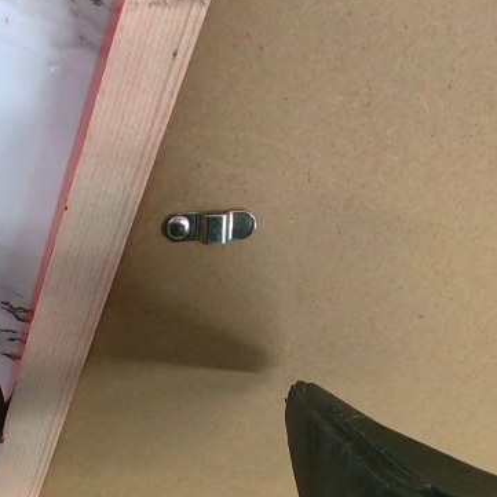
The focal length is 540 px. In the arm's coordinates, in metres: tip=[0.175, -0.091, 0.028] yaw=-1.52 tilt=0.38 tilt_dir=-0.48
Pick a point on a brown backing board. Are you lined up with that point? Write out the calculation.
Brown backing board: at (409, 139)
Where the gripper would land: (141, 373)
Gap right in the image ≈ 0.070 m
Gap up in the image ≈ 0.064 m
Image right, in the arm's axes = (cos(yaw), sin(yaw)) = (cos(-1.52), sin(-1.52)) = (0.051, -0.999)
Image up, in the arm's axes = (-sin(yaw), cos(yaw)) = (0.999, 0.051)
Move = gap right · image right + gap up · image up = 0.070 · (0.051, -0.999) + 0.064 · (0.999, 0.051) = (0.068, -0.067) m
New position = tip + move = (0.175, -0.091) + (0.068, -0.067) = (0.243, -0.158) m
Length of the move = √(0.068² + (-0.067)²) = 0.095 m
Lined up (within 0.02 m)? 0.095 ≥ 0.02, so no
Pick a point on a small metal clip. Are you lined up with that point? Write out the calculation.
Small metal clip: at (192, 226)
Where the gripper would land: (141, 373)
Gap right in the image ≈ 0.014 m
Gap up in the image ≈ 0.044 m
Image right, in the arm's axes = (cos(yaw), sin(yaw)) = (cos(-1.52), sin(-1.52)) = (0.051, -0.999)
Image up, in the arm's axes = (-sin(yaw), cos(yaw)) = (0.999, 0.051)
Move = gap right · image right + gap up · image up = 0.014 · (0.051, -0.999) + 0.044 · (0.999, 0.051) = (0.045, -0.012) m
New position = tip + move = (0.175, -0.091) + (0.045, -0.012) = (0.220, -0.103) m
Length of the move = √(0.045² + (-0.012)²) = 0.047 m
Lined up (within 0.02 m)? 0.047 ≥ 0.02, so no
